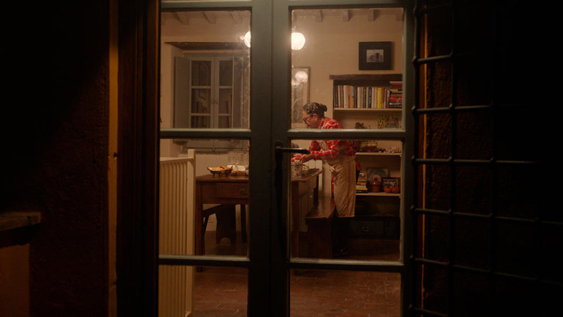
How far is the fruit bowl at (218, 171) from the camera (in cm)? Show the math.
Endpoints: (207, 170), (232, 170)
True size: about 23.7 cm
Size in the image = 232 - 207 = 25 px
Focal length: about 420 px
Depth = focal length * true size / size in the image = 420 * 23.7 / 25 = 398.2 cm
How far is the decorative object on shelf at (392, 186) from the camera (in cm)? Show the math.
Endpoints: (382, 185), (400, 185)
True size: about 25.2 cm
Size in the image = 400 - 382 = 18 px
Depth = focal length * true size / size in the image = 420 * 25.2 / 18 = 588.0 cm
